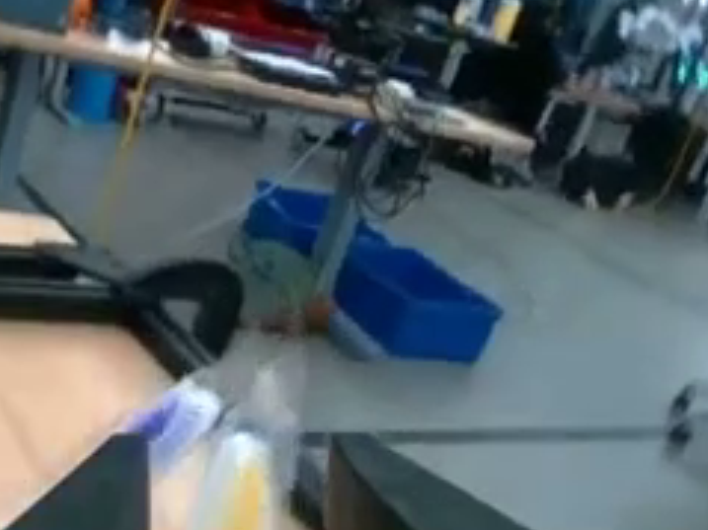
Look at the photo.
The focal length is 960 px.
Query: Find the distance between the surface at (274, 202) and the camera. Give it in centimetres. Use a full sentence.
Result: The surface at (274, 202) lies at roughly 344.9 centimetres from the camera.
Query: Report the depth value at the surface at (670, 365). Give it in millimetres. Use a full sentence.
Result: Looking through the camera, the surface at (670, 365) is about 4109 millimetres away.
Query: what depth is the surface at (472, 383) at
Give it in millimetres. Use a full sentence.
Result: The surface at (472, 383) has a depth from the camera of 3150 millimetres.
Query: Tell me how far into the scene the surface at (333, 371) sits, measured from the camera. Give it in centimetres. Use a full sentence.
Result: The range from the camera to the surface at (333, 371) is 283.4 centimetres.
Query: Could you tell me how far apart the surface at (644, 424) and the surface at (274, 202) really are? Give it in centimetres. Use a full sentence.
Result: The straight-line distance between the surface at (644, 424) and the surface at (274, 202) is 143.1 centimetres.
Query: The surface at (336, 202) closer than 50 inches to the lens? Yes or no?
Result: no
